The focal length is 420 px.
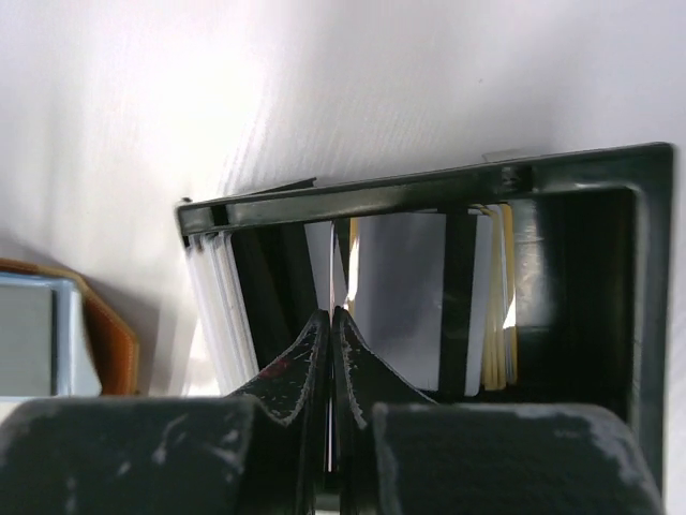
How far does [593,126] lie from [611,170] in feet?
0.23

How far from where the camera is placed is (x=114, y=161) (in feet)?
0.78

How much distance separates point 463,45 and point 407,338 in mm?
127

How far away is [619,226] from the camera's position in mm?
128

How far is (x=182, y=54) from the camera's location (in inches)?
8.23

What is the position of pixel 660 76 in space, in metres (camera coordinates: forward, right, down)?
(0.157, 0.120, -0.070)

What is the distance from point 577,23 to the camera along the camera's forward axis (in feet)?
0.53

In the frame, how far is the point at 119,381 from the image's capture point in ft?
0.88

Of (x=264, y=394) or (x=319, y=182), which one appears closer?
(x=264, y=394)

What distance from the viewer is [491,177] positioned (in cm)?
11.6

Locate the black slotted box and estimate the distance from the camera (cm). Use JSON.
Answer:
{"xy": [429, 188], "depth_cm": 12.1}

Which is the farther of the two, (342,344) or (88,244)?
(88,244)

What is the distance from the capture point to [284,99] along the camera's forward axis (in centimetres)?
20.0

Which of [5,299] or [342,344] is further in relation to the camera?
[5,299]

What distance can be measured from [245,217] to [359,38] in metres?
0.10

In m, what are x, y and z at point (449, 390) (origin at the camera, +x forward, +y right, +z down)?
(0.189, 0.048, 0.058)

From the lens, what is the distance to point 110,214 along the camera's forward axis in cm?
24.8

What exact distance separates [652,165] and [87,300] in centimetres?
29.5

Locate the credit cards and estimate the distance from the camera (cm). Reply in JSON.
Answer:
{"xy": [397, 290], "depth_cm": 18.6}
